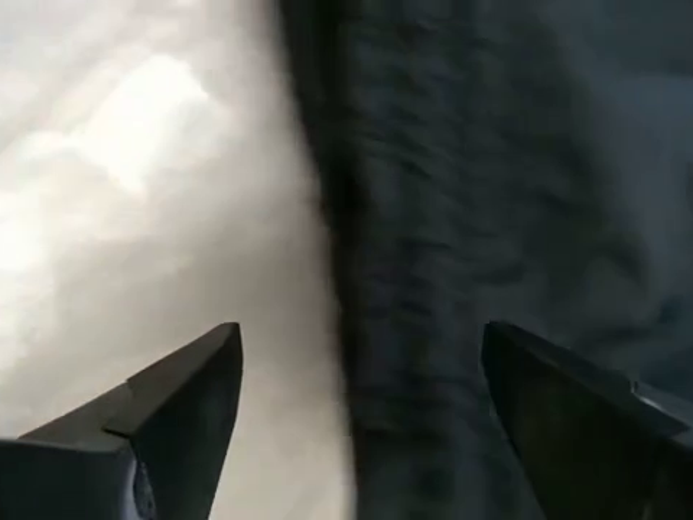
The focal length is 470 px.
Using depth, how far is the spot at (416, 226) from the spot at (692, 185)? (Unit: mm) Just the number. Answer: 130
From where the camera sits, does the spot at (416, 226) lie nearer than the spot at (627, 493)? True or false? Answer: false
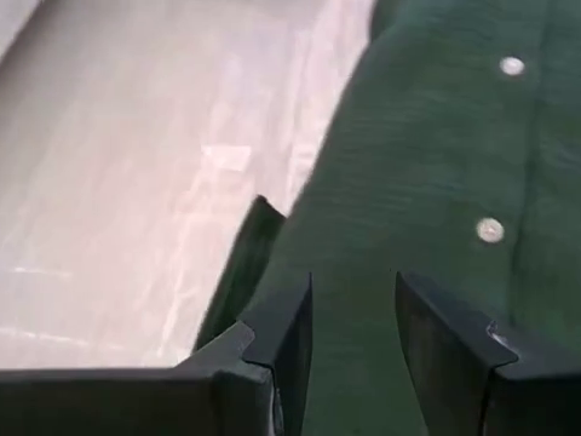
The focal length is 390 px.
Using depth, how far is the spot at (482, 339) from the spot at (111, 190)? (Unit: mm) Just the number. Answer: 284
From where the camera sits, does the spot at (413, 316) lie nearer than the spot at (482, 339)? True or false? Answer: false
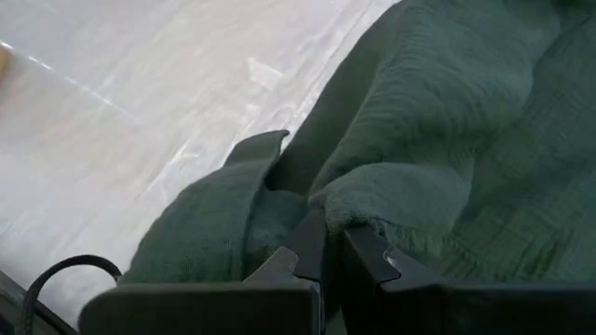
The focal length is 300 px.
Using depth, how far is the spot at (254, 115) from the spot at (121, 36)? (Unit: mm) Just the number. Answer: 134
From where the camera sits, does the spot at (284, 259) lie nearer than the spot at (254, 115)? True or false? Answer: true
